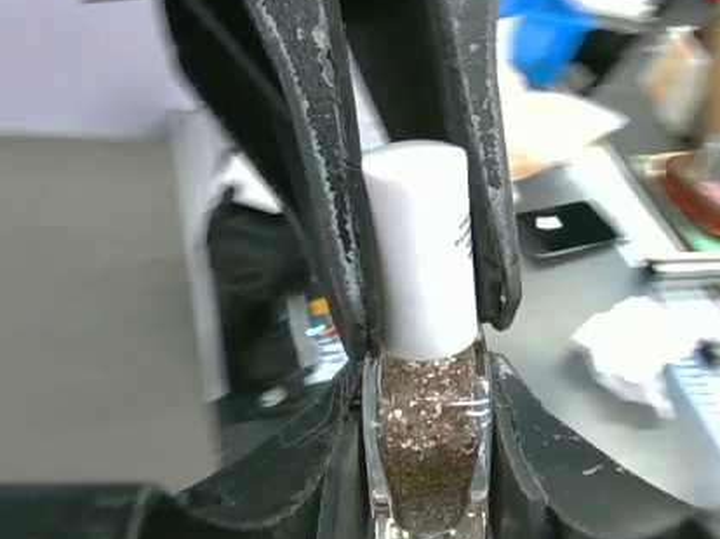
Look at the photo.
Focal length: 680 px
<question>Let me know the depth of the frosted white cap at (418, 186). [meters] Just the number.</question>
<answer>0.090</answer>
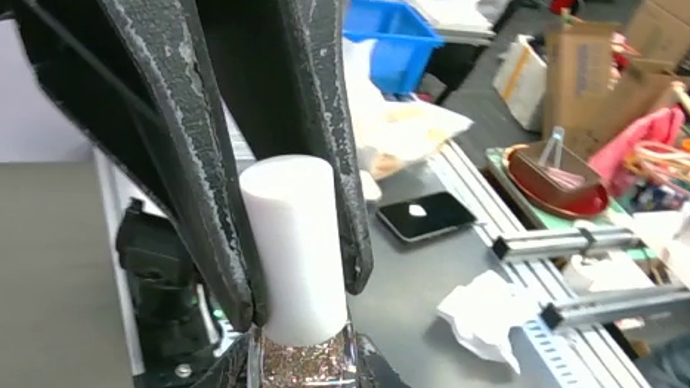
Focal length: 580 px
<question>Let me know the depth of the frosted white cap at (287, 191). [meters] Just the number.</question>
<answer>0.088</answer>
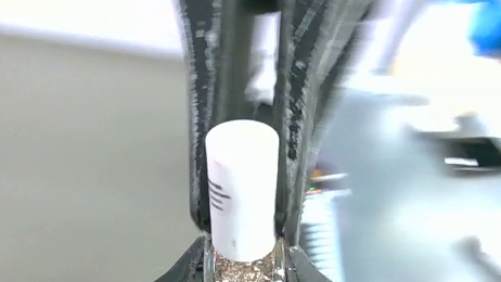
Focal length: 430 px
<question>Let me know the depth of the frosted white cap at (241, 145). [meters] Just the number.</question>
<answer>0.089</answer>
